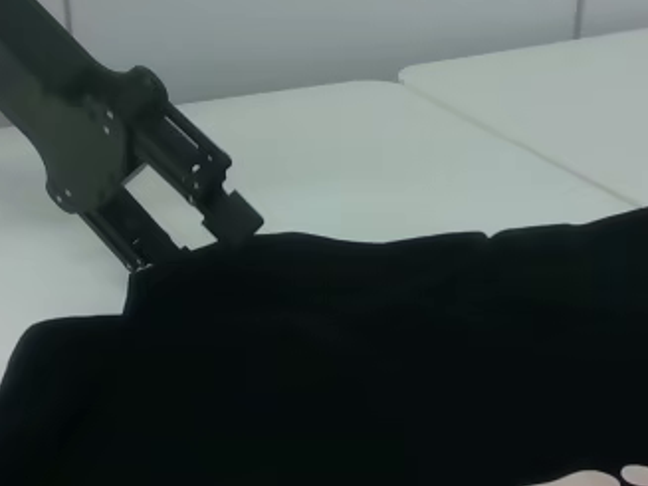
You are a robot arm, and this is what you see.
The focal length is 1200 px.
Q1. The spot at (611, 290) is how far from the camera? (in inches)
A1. 21.1 inches

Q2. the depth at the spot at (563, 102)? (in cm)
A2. 79.1 centimeters

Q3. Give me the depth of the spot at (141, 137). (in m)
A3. 0.481 meters

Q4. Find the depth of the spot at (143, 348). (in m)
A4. 0.473 meters

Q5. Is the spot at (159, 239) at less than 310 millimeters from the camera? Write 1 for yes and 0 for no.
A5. 0

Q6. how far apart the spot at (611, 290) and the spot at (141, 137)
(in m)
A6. 0.217 meters

